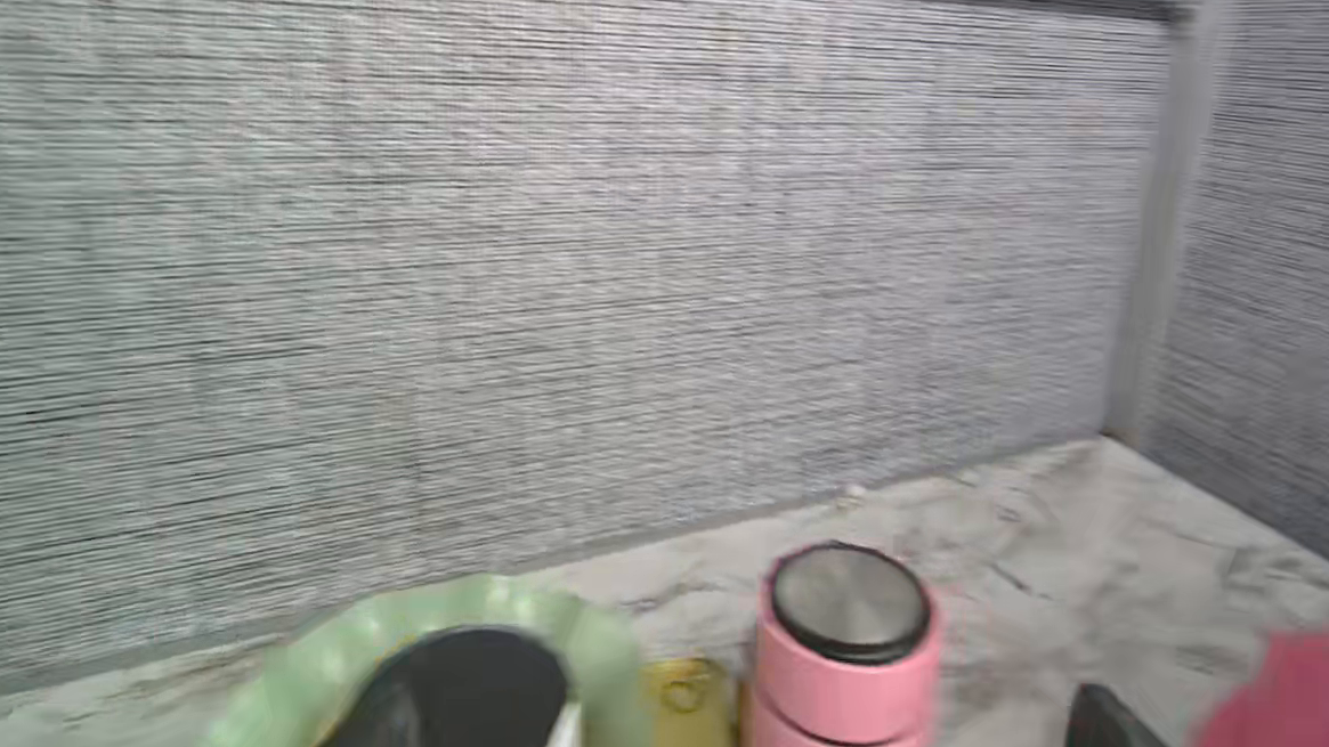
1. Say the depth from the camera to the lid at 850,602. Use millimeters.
261 mm
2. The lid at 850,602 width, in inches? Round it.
2 in
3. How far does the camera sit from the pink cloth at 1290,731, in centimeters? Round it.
26 cm
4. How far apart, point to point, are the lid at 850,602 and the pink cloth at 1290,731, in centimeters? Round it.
16 cm
